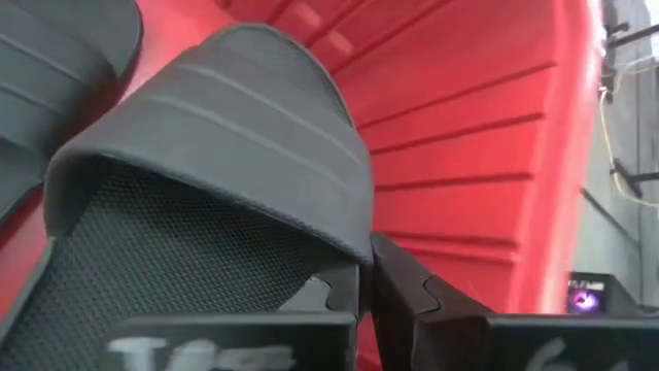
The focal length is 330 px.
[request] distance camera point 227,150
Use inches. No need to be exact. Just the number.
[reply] 3
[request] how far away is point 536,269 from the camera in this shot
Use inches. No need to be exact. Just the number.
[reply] 5
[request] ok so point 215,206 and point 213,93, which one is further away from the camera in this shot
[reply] point 215,206
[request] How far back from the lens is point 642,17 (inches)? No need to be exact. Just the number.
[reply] 137
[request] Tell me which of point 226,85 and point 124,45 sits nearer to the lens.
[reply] point 226,85
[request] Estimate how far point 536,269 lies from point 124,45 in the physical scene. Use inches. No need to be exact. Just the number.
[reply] 10
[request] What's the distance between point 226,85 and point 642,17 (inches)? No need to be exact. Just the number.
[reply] 198
